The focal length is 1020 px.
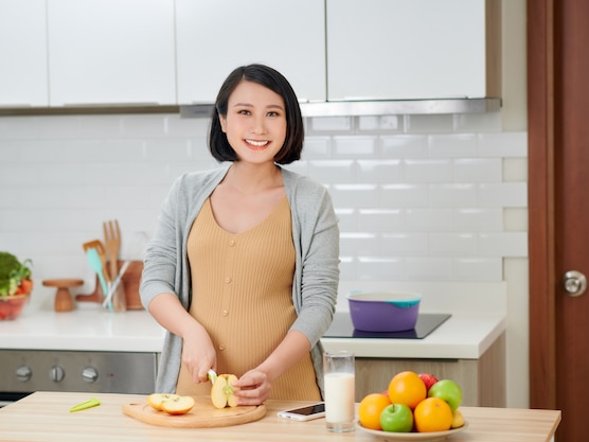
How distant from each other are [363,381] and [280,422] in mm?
1028

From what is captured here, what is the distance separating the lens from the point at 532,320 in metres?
3.62

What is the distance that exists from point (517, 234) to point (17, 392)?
1.80 meters

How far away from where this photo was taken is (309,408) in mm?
2182

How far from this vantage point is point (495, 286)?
3.64 metres

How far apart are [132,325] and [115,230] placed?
556 mm

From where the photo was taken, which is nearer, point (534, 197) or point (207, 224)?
point (207, 224)

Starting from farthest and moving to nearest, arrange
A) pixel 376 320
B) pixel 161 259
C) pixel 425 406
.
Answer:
pixel 376 320 > pixel 161 259 > pixel 425 406

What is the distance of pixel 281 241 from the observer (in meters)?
2.47

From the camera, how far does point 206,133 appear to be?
380 cm

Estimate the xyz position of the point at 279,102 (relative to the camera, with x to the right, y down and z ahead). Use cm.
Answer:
(-4, -29, 245)

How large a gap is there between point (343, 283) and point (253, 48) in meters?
0.93

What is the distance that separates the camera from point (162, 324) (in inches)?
95.9

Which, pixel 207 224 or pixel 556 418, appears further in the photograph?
pixel 207 224

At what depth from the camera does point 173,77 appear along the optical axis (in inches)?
136

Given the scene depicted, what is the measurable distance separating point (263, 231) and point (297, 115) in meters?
0.30

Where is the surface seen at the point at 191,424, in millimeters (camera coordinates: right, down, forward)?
(-207, 407, 2031)

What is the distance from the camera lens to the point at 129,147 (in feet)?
12.7

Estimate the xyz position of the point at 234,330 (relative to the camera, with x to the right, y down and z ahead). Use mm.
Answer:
(-145, 265, 2465)

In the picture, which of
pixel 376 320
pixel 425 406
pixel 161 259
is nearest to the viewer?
pixel 425 406

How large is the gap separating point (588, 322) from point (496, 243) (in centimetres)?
43

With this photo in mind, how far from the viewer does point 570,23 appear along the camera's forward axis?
358cm

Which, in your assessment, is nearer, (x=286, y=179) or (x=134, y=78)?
(x=286, y=179)
